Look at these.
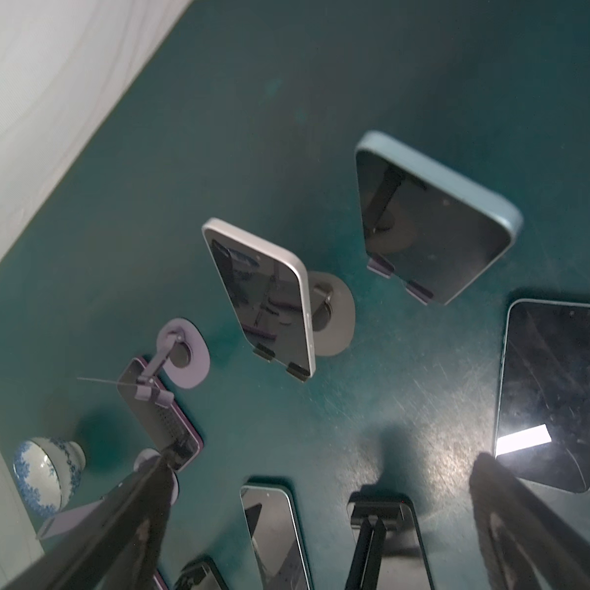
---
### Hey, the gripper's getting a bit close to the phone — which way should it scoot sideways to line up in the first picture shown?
right

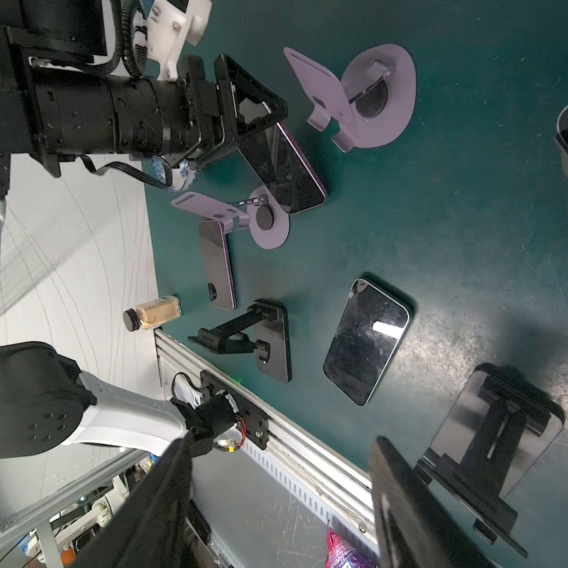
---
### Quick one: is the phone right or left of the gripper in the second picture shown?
right

